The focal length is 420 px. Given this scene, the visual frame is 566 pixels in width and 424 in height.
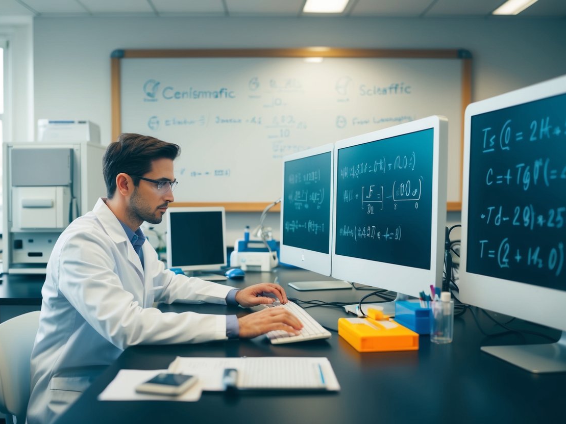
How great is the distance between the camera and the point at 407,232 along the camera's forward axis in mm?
1089

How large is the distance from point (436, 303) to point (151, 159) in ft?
3.07

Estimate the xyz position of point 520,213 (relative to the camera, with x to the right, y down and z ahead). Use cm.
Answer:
(47, 0, 83)

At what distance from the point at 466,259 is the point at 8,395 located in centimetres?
116

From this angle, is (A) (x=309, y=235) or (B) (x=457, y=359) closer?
(B) (x=457, y=359)

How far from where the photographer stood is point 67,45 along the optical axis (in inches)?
124

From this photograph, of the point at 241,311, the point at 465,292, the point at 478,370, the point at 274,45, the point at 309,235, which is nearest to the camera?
the point at 478,370

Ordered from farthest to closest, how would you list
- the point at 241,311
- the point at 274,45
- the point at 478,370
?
the point at 274,45 > the point at 241,311 > the point at 478,370

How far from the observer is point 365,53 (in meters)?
3.13

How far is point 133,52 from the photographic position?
122 inches

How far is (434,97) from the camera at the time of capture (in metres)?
3.18

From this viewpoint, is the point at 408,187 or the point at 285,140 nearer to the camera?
the point at 408,187

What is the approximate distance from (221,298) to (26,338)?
0.56 m

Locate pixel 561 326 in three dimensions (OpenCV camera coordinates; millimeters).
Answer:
(486, 201, 736)

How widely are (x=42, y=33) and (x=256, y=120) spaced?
1.70 meters

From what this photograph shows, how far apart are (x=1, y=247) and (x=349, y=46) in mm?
2986

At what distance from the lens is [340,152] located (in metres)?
1.41

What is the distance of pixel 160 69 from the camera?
10.3ft

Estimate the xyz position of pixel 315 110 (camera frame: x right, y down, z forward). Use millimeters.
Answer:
(245, -763, 3172)

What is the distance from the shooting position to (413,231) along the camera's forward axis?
1070mm

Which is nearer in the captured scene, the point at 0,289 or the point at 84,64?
the point at 0,289

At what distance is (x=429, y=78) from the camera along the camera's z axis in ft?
10.4

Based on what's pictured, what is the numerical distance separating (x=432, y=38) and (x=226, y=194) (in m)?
1.94
